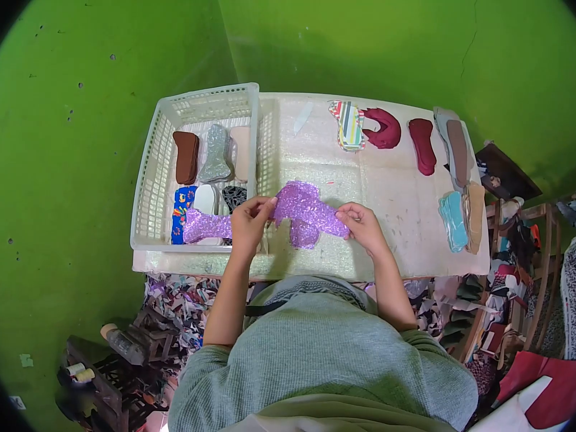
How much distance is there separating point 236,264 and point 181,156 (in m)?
0.397

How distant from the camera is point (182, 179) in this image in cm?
55.8

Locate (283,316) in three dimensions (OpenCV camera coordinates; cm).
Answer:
(-0.6, 13.0, 26.9)

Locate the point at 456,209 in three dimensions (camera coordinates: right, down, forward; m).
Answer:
(0.517, -0.019, 0.536)

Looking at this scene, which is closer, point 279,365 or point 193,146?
point 279,365

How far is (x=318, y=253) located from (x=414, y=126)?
510 millimetres

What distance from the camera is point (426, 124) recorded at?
591 millimetres

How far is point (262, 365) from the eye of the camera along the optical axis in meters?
0.198

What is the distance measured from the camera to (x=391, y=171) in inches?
23.70

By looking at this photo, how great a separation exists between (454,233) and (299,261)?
47.2 cm

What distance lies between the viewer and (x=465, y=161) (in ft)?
1.869

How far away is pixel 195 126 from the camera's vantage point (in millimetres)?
640

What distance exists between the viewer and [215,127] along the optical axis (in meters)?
0.581

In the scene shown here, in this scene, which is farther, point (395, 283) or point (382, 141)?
point (382, 141)

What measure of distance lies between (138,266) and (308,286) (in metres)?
0.505

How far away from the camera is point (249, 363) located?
20.5 centimetres

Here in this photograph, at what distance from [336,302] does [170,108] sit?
0.673 metres

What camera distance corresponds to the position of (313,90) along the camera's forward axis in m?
1.123

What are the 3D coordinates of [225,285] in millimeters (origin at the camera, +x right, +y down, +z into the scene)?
(-108, 117, 355)

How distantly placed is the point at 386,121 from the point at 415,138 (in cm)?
11.1

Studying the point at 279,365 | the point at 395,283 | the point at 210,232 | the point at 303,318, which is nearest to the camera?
the point at 279,365

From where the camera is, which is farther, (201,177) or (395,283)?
(201,177)

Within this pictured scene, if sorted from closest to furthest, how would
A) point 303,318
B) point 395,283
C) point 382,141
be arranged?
point 303,318 < point 395,283 < point 382,141
